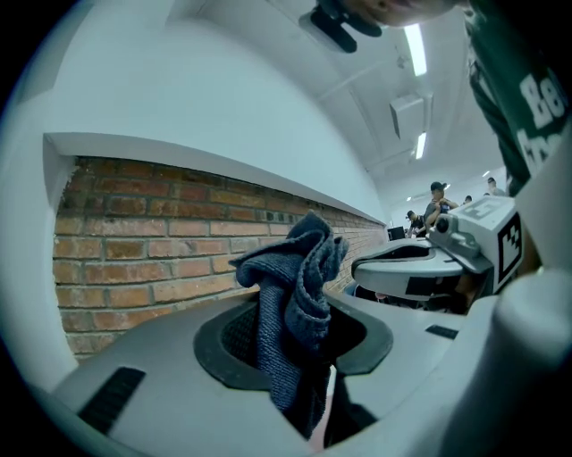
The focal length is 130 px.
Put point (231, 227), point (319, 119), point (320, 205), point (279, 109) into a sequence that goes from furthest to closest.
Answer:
point (319, 119)
point (320, 205)
point (279, 109)
point (231, 227)

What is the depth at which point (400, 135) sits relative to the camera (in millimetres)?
1633

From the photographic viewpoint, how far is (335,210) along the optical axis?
44.09 inches

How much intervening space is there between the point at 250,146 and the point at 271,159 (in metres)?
0.084

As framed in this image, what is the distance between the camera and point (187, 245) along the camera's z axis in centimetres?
32.8

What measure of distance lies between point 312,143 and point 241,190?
1.819 ft

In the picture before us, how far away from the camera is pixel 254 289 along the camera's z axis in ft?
1.447

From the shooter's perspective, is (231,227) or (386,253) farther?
(231,227)

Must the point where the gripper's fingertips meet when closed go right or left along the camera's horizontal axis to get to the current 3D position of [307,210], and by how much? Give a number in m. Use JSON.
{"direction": "right", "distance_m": 0.102}

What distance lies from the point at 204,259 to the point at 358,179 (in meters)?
1.787

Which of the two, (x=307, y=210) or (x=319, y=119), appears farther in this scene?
(x=319, y=119)

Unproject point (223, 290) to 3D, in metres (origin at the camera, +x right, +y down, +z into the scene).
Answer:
(-0.199, 0.191, 0.367)

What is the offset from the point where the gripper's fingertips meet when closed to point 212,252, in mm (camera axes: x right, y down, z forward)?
(-242, 20, 265)

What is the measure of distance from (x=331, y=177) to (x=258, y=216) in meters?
0.560

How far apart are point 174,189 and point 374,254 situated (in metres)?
0.495

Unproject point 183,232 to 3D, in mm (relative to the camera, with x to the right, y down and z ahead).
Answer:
(-300, 13, 327)

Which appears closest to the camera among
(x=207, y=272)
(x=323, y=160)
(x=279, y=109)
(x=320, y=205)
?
(x=207, y=272)

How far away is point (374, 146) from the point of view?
2.216m

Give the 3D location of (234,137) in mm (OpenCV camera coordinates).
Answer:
(-161, -266, 339)

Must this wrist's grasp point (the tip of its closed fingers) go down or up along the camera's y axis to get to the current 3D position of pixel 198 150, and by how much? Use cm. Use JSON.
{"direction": "up", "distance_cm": 24.2}

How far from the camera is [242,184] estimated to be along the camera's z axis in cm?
50.9

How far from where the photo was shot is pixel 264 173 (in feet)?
1.413

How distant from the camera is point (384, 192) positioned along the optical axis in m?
3.444

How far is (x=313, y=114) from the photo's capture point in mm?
950

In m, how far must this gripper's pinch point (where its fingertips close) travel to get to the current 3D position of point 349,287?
1.018

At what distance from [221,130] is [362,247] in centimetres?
166.4

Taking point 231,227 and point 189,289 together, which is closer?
point 189,289
